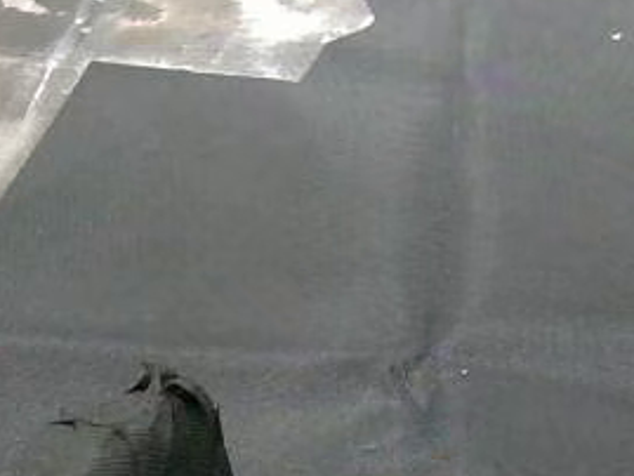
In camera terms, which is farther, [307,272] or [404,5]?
[404,5]

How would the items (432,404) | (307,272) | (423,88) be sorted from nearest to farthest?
(432,404) → (307,272) → (423,88)

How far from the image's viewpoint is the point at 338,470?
155 mm

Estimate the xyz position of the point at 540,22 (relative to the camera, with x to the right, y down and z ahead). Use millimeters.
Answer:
(58, -56, 248)

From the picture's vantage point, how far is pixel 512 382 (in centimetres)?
16.4

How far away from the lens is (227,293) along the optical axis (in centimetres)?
18.7

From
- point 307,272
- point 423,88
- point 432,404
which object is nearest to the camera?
point 432,404

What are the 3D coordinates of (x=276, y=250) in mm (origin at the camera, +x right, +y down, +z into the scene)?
(-7, 3, 194)

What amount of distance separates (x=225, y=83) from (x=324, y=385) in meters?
0.097

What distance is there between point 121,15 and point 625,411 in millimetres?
172

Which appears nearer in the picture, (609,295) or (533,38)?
(609,295)

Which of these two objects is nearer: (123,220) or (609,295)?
(609,295)

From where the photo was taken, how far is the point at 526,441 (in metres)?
0.155

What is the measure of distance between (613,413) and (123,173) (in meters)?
0.117

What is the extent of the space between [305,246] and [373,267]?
15mm

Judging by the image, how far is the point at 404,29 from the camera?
25.1cm

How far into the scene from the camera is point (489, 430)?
15.8 cm

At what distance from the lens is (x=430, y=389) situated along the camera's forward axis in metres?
0.165

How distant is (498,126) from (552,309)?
2.29 inches

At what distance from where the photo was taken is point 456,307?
0.585 ft

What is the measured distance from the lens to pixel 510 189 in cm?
20.2

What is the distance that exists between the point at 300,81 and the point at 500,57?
5.0cm

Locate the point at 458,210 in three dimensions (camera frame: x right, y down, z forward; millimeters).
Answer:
(30, -5, 198)
